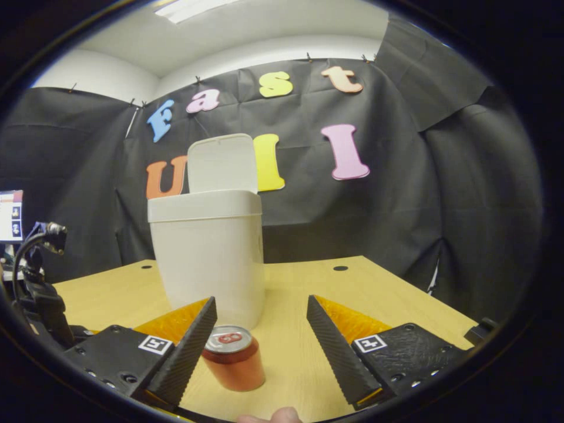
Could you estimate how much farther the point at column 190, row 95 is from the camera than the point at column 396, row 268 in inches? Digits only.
9.1
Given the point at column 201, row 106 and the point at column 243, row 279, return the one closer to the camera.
point at column 243, row 279
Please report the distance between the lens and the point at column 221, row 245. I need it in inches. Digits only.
10.9
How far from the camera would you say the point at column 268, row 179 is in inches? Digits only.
31.8
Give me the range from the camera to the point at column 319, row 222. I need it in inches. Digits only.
30.1
